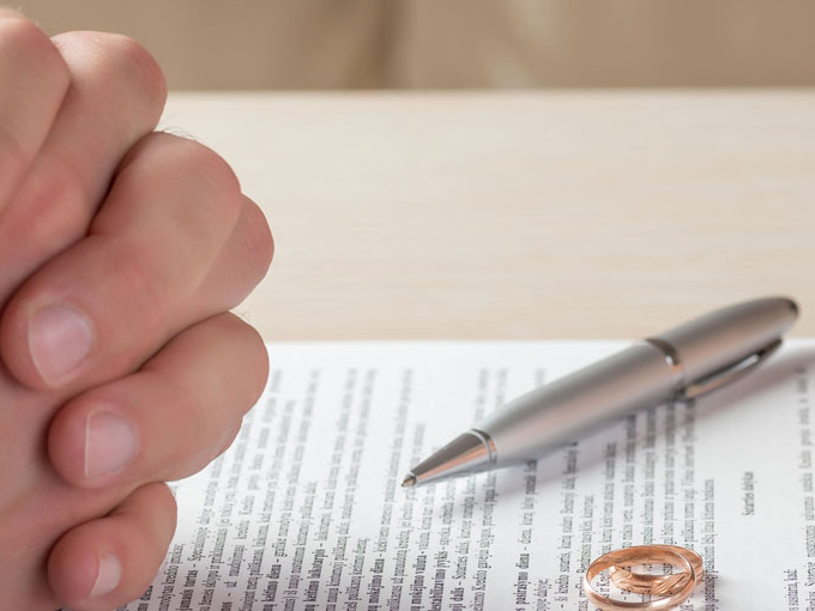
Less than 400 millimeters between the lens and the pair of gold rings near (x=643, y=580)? no
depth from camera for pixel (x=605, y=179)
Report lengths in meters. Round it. around 0.76 meters
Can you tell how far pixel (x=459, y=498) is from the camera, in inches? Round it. around 22 inches
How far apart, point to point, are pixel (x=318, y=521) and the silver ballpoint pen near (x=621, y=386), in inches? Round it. around 3 inches
